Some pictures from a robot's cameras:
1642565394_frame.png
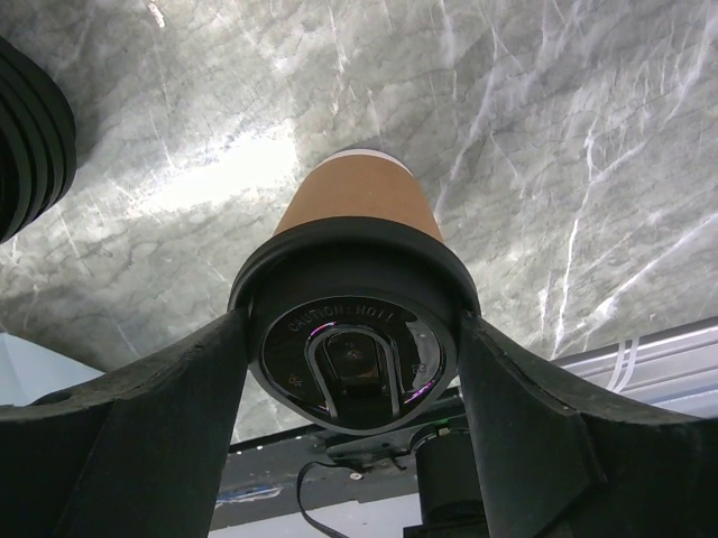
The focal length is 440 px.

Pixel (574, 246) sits 0.25 meters from the camera.
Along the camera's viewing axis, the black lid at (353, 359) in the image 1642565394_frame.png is 0.15 meters out.
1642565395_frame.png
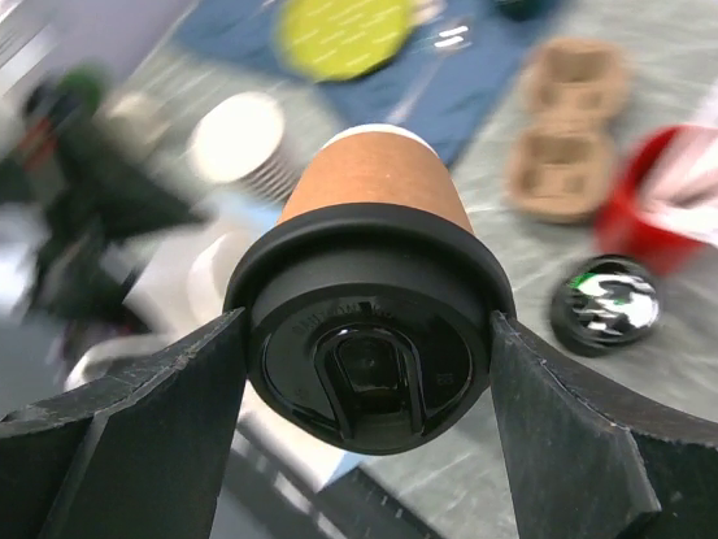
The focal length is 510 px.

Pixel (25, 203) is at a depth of 0.31 meters.
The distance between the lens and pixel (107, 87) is 0.68 meters.
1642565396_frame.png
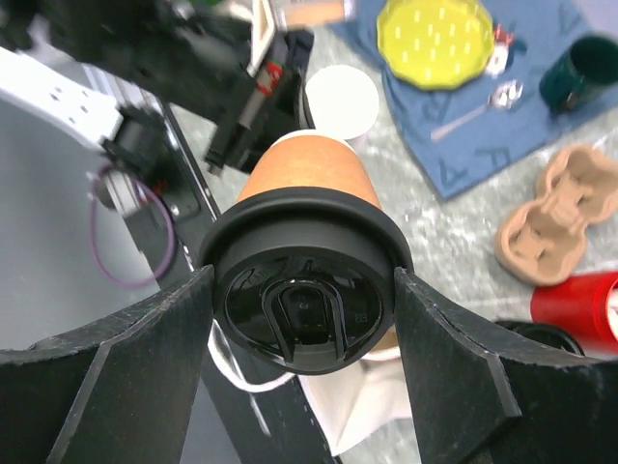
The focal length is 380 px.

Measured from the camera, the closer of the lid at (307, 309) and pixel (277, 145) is the lid at (307, 309).
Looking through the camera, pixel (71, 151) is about 0.61 meters away.
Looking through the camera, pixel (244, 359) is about 0.55 meters away.
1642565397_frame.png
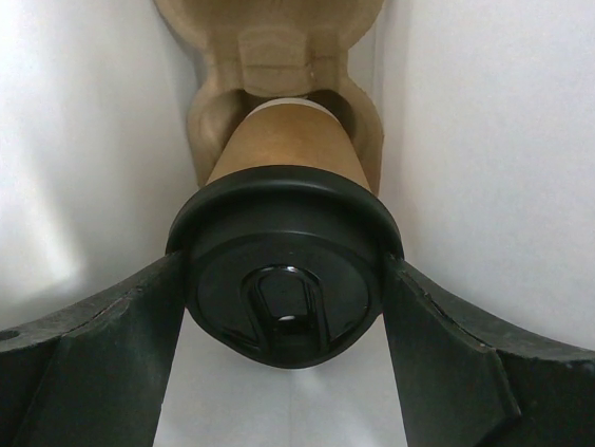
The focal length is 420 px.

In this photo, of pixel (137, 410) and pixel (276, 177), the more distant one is pixel (276, 177).
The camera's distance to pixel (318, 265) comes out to 0.14 meters.
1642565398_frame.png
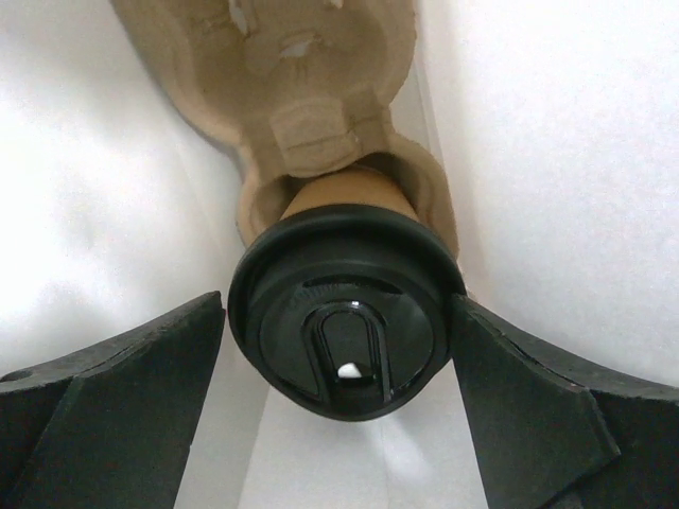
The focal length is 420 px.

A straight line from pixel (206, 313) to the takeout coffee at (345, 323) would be 0.04 meters long.
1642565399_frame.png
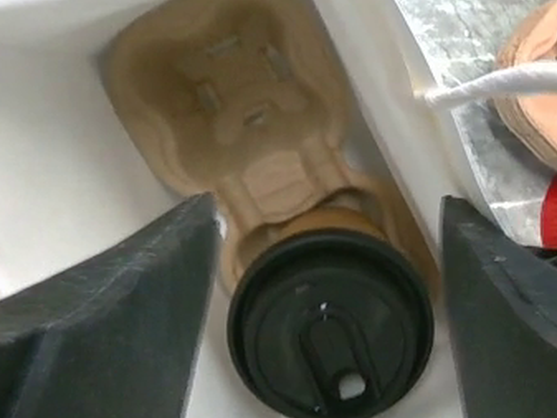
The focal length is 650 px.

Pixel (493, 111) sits 0.45 meters from the camera.
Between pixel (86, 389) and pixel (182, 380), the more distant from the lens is pixel (182, 380).
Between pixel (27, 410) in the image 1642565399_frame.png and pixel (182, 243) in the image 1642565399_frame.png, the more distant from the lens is pixel (182, 243) in the image 1642565399_frame.png.
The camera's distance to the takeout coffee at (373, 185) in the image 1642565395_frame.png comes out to 0.16 meters.
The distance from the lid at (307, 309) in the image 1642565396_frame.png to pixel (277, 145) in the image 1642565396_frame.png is 0.09 meters.
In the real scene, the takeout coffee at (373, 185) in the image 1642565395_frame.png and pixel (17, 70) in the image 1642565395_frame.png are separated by 0.23 meters, point to point.
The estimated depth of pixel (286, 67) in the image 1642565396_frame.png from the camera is 0.22 meters.
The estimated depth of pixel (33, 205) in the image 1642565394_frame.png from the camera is 0.17 meters.
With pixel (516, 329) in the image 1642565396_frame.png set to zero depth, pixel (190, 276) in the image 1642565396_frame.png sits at -0.35 meters.
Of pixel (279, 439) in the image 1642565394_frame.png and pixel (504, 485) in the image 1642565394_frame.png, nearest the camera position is pixel (504, 485) in the image 1642565394_frame.png.
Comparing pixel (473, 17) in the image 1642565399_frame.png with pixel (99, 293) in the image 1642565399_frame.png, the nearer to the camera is pixel (99, 293) in the image 1642565399_frame.png.
